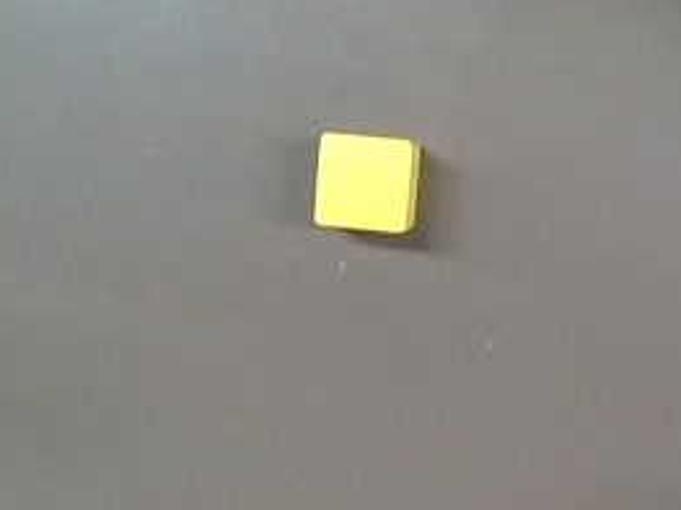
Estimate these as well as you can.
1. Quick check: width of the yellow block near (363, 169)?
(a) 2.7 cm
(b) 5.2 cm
(b) 5.2 cm
